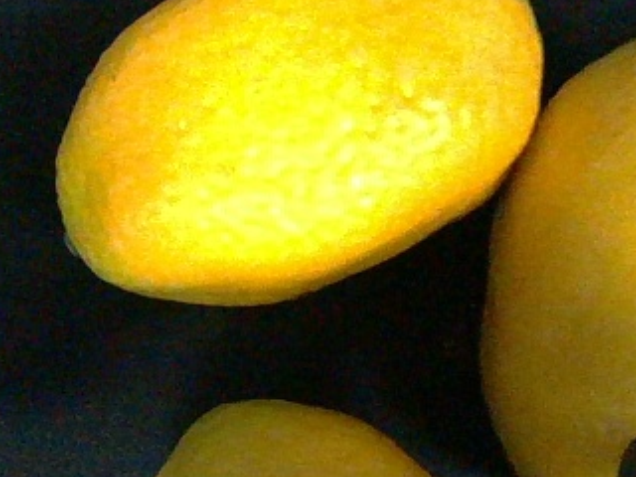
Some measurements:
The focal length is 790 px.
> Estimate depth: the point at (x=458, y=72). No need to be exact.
4 inches.
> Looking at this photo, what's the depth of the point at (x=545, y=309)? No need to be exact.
5 inches.
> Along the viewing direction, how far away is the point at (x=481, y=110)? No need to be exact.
4 inches.
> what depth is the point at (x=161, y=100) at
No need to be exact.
4 inches.
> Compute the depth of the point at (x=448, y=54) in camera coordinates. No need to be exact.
4 inches.
